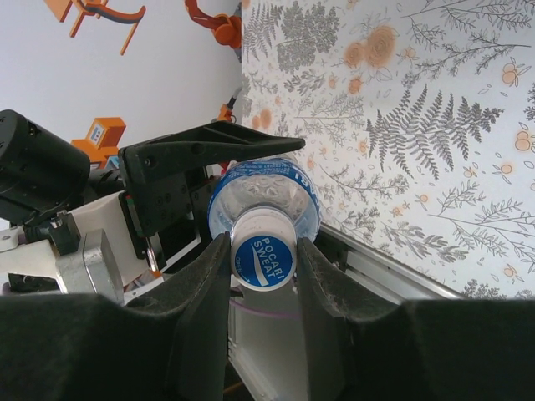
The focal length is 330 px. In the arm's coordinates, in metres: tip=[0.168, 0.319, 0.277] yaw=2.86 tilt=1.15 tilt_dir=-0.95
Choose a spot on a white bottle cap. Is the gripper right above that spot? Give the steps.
White bottle cap: pixel (264, 238)
Spot straight below the gripper: right of the image
Offset right in the image ≈ 0.013 m (measured in the arm's xy plane; from this camera angle, the point appears left of the landing spot)
Offset up in the image ≈ 0.008 m
Image right, in the arm's axes = (cos(yaw), sin(yaw)) = (cos(2.86), sin(2.86)) = (-0.961, 0.278)
Image up, in the arm's axes = (-sin(yaw), cos(yaw)) = (-0.278, -0.961)
Move = offset right × image right + offset up × image up = 0.013 × (-0.961, 0.278) + 0.008 × (-0.278, -0.961) = (-0.015, -0.004) m
New position = tip + move = (0.168, 0.319) + (-0.015, -0.004) = (0.153, 0.315) m
Distance to move = √((-0.015)² + (-0.004)²) = 0.016 m
Lined up (within 0.02 m)? 0.016 < 0.02, so yes
